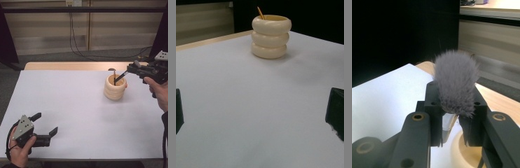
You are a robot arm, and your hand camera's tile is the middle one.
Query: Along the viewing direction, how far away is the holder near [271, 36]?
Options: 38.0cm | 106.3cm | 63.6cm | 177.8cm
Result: 38.0cm
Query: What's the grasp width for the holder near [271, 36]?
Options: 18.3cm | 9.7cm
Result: 9.7cm
